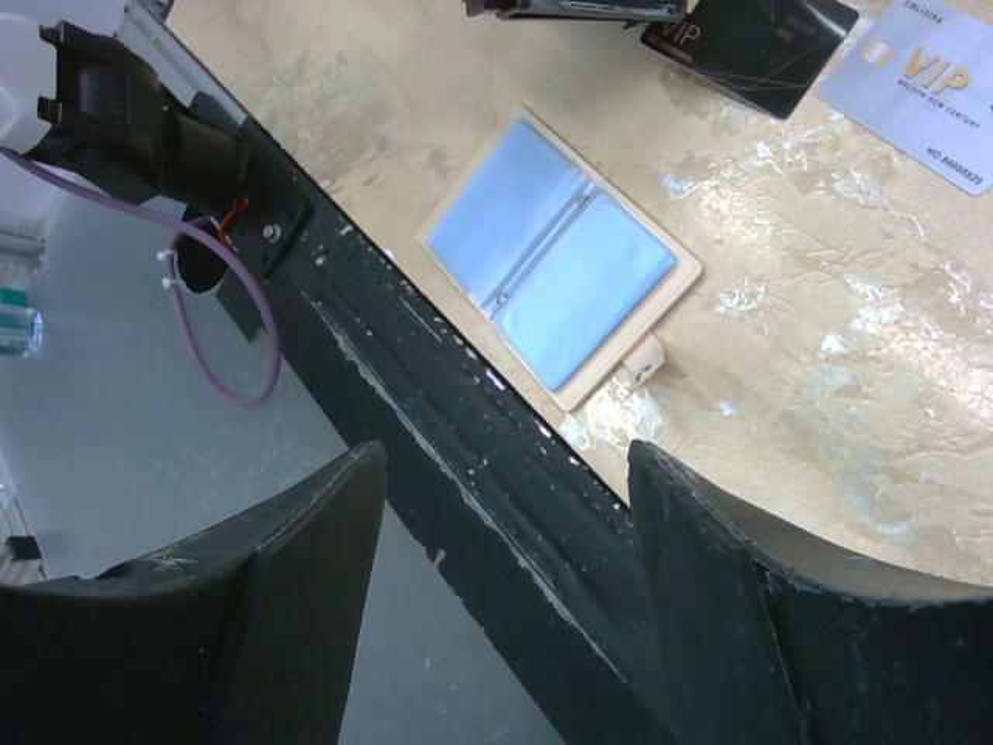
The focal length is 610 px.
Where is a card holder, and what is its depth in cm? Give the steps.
Location: (570, 272)
Opposite edges: (501, 335), (622, 198)
Size in pixels = √((622 - 501)² + (335 - 198)²) = 183 px
Actual size ≈ 10.0 cm
Distance from the camera = focal length · actual size / size in pixels = 610 · 10.0 / 183 = 33.3 cm
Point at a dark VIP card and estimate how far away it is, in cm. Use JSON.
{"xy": [764, 50], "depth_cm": 29.0}
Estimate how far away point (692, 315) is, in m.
0.303
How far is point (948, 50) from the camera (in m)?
0.253
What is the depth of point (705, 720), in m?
0.092
